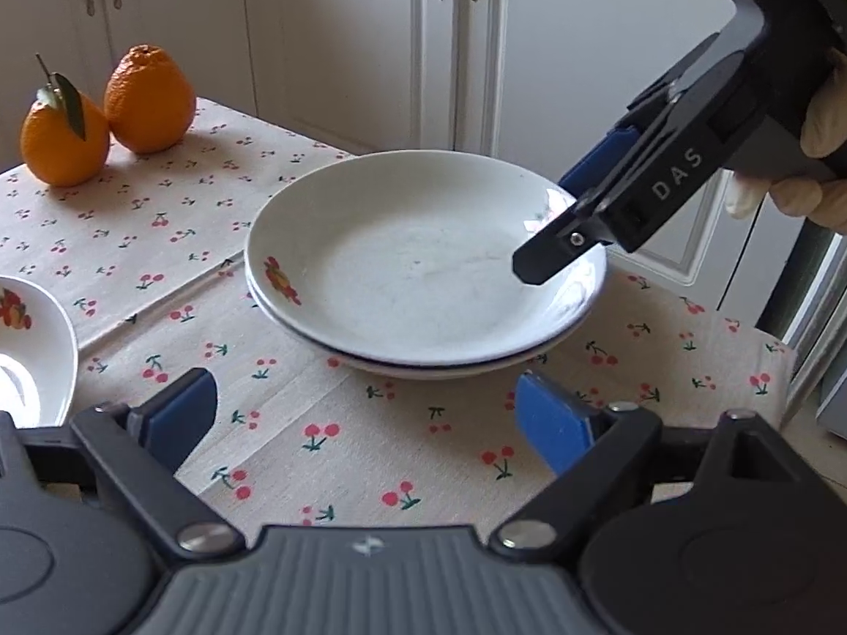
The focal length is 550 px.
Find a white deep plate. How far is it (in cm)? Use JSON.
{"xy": [383, 255], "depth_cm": 30.0}
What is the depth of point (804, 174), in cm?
17.4
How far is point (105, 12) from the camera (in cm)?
100.4
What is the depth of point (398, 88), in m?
1.068
